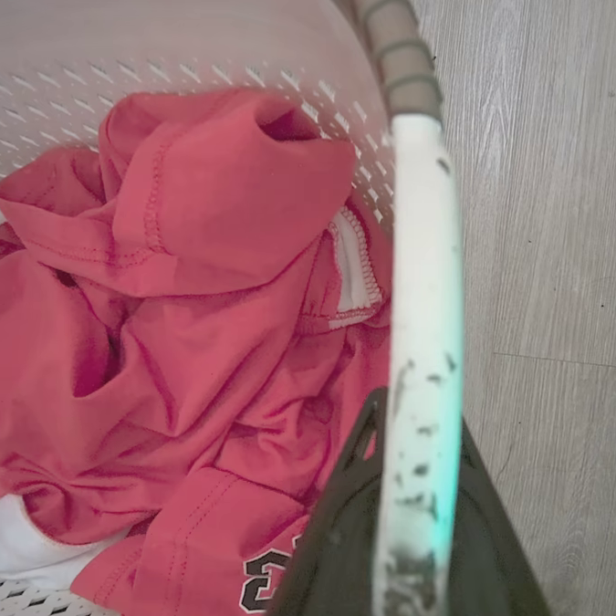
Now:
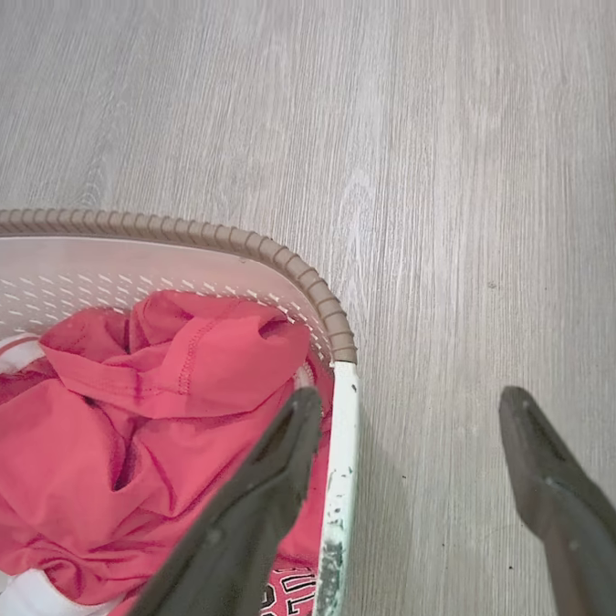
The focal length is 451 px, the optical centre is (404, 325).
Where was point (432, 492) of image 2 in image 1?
[550, 248]
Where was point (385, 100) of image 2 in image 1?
out of view
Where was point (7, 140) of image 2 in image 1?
out of view
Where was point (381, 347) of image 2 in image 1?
[519, 143]
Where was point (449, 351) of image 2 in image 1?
[571, 147]
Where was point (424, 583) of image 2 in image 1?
[540, 306]
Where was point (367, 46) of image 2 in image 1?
out of view
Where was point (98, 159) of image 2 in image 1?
out of view
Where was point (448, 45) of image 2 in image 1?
out of view
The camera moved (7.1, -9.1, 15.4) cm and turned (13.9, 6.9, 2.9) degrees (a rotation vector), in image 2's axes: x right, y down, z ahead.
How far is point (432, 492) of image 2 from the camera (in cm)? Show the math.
In image 1: (550, 248)
Lens distortion: small
With the camera's turn undone = (550, 248) rotated by (-13.9, -6.9, -2.9) degrees = (489, 353)
Disparity in y = 353 - 492 = -139 px
Pixels from centre = 353 - 325 = 28 px
Depth = (focal length × move down - pixels from centre × move ahead) / disparity = (451 × (-9.1) - 28 × 15.4) / (-139) = (-4104.1 - 431.2) / (-139) = -4535.3 / (-139) = 32.6 cm
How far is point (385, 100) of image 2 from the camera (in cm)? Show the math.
In image 1: out of view, so can't triangulate
Depth ≈ 40.9 cm
